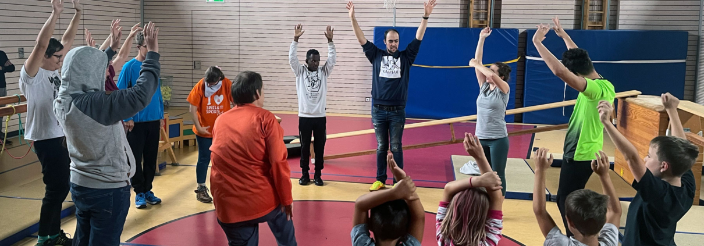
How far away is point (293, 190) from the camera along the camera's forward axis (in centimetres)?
603

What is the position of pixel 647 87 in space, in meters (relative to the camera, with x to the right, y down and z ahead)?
(6.05, -0.73, 10.80)

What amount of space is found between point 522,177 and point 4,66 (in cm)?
791

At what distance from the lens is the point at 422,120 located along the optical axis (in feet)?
38.1

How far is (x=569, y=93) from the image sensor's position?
35.9ft

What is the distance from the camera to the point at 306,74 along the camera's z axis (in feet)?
20.3

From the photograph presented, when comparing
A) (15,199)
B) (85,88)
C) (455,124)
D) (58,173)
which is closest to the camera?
(85,88)

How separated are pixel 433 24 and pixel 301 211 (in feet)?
26.1

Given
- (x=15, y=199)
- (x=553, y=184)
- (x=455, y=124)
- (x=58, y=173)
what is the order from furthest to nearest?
1. (x=455, y=124)
2. (x=553, y=184)
3. (x=15, y=199)
4. (x=58, y=173)

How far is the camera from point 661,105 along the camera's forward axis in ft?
18.5

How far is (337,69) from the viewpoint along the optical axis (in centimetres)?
1252

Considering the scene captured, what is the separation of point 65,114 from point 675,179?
318 centimetres

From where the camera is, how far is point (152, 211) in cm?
528

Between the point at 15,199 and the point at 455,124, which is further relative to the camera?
the point at 455,124

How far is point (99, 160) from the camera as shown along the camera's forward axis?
2938 mm

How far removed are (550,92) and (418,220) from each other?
9727mm

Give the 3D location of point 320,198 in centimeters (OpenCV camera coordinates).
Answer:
(-34, 82, 571)

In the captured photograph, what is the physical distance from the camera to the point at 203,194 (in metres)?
5.60

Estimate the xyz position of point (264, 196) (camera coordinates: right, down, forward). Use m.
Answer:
(-0.52, 0.44, 3.16)

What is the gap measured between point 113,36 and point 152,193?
7.02ft

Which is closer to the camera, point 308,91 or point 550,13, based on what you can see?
point 308,91

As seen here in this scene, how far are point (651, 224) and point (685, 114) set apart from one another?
12.9ft
